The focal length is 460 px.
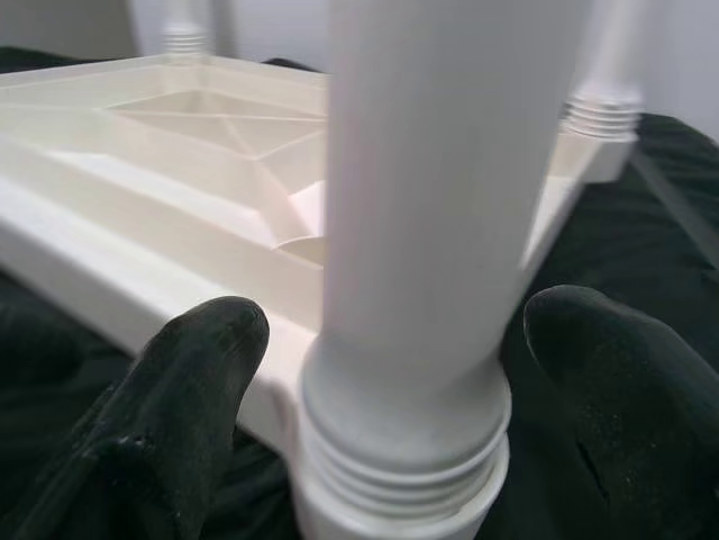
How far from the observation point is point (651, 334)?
0.239ft

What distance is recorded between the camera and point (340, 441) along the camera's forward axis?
0.296 feet

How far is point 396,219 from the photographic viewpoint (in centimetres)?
6.3

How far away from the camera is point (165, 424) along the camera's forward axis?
6.0 centimetres

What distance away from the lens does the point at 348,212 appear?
2.59 inches

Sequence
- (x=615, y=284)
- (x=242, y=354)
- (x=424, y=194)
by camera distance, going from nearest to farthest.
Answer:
(x=424, y=194), (x=242, y=354), (x=615, y=284)

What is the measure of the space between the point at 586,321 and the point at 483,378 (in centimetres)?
2.3

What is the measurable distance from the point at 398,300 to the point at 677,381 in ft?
0.137

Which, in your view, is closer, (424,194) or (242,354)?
(424,194)

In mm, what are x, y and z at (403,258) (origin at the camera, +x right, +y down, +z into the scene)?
(7, -1, 69)

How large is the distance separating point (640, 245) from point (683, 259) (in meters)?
0.023

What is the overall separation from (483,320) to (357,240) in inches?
1.23

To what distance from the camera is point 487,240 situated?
0.069m

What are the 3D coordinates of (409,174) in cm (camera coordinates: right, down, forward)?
(0.7, -1.2, 5.9)

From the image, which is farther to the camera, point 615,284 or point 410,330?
point 615,284

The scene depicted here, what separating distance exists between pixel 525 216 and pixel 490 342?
0.105ft

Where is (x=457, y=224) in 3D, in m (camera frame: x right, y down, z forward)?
(0.014, -0.005, 0.062)

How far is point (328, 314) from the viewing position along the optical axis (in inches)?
3.55

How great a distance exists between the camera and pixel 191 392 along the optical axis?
0.217 feet

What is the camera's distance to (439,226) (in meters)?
0.062

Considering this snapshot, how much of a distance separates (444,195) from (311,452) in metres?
0.064

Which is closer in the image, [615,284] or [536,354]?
[536,354]

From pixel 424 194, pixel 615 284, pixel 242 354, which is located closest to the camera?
pixel 424 194
